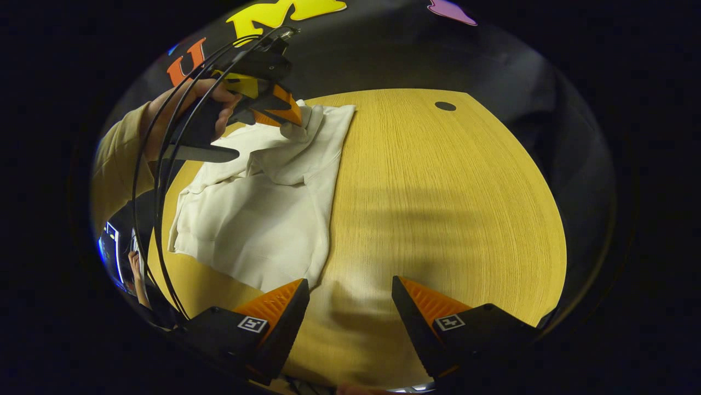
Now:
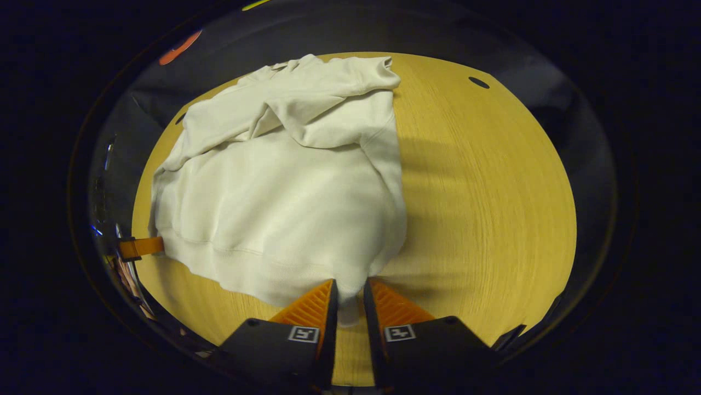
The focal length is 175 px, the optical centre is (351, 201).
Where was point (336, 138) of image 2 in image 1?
[293, 178]
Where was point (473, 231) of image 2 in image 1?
[388, 245]
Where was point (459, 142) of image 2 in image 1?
[392, 171]
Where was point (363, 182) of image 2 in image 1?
[304, 207]
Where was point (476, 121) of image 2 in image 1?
[421, 148]
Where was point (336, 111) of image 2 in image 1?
[301, 157]
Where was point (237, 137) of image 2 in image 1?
[239, 174]
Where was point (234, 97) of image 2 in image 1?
[243, 140]
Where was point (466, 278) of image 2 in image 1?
[378, 285]
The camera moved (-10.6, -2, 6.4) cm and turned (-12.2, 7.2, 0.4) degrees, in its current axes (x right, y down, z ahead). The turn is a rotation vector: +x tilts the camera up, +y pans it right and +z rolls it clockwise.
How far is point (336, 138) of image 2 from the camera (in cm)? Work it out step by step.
Same point in image 1: (293, 178)
Lens distortion: too large to triangulate
Depth ~ 16.8 cm
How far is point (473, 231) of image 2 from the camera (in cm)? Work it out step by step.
Same point in image 1: (388, 245)
Lens distortion: too large to triangulate
Depth ~ 14.4 cm
